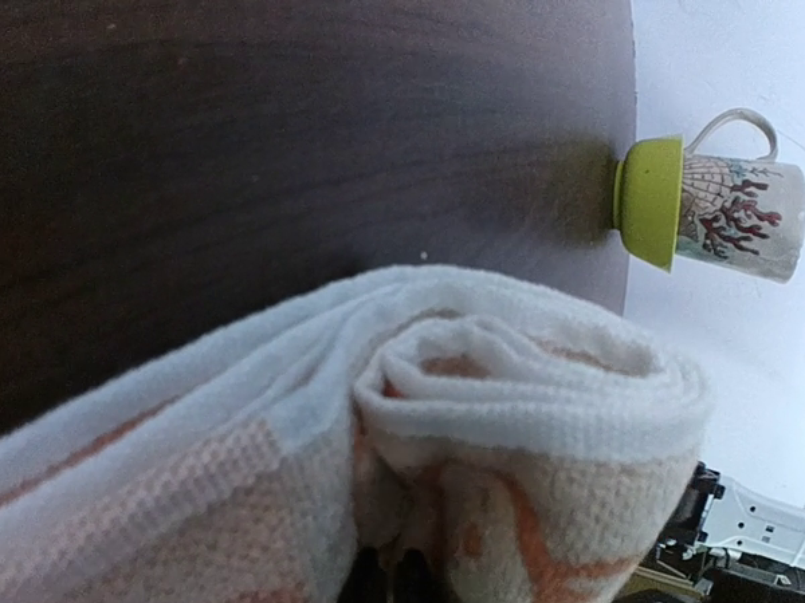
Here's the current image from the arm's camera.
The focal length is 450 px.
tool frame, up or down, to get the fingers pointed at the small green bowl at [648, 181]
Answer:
up
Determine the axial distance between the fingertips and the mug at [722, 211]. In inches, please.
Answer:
7.8
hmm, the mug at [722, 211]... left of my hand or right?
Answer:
right
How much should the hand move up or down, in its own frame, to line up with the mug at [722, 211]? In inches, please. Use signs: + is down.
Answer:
-2.5
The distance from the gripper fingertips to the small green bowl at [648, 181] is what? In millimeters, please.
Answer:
301
